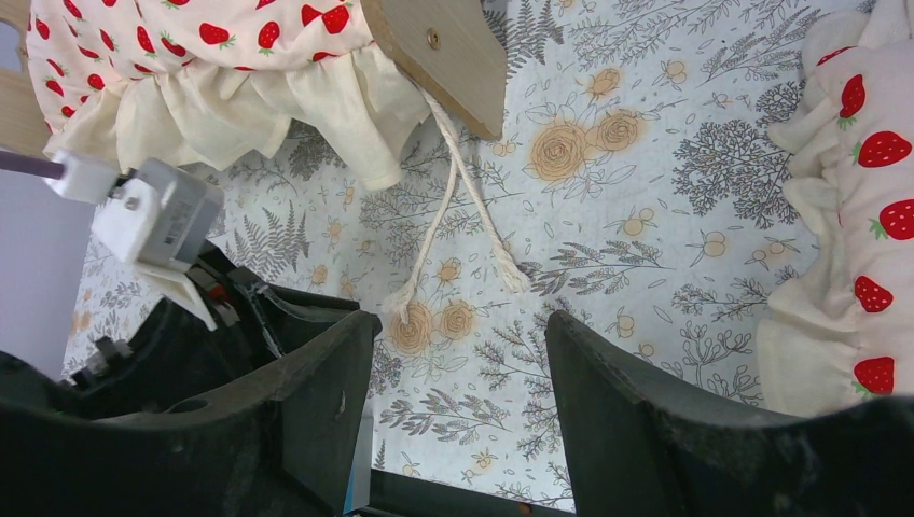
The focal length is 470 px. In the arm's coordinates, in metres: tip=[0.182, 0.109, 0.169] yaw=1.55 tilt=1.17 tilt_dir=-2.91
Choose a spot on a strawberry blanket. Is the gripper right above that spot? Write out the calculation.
Strawberry blanket: pixel (835, 352)
Where the gripper would land: (598, 344)
Offset right in the picture ≈ 0.113 m
Offset up in the picture ≈ -0.009 m
Picture right, in the arm's axes = (cos(yaw), sin(yaw)) = (cos(1.55), sin(1.55)) = (0.021, 1.000)
Picture up, in the arm's axes = (-sin(yaw), cos(yaw)) = (-1.000, 0.021)
Move = offset right × picture right + offset up × picture up = 0.113 × (0.021, 1.000) + (-0.009) × (-1.000, 0.021) = (0.011, 0.113) m
Goal = tip + move = (0.182, 0.109) + (0.011, 0.113) = (0.193, 0.222) m
Length of the move = √(0.011² + 0.113²) = 0.114 m
Lined up (within 0.02 m)? 0.114 ≥ 0.02, so no
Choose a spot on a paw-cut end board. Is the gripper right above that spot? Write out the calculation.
Paw-cut end board: pixel (458, 70)
Where the gripper would land: (598, 344)
Offset right in the picture ≈ -0.060 m
Offset up in the picture ≈ 0.173 m
Picture right, in the arm's axes = (cos(yaw), sin(yaw)) = (cos(1.55), sin(1.55)) = (0.021, 1.000)
Picture up, in the arm's axes = (-sin(yaw), cos(yaw)) = (-1.000, 0.021)
Move = offset right × picture right + offset up × picture up = -0.060 × (0.021, 1.000) + 0.173 × (-1.000, 0.021) = (-0.174, -0.056) m
Goal = tip + move = (0.182, 0.109) + (-0.174, -0.056) = (0.008, 0.053) m
Length of the move = √((-0.174)² + (-0.056)²) = 0.183 m
Lined up (within 0.02 m)? 0.183 ≥ 0.02, so no
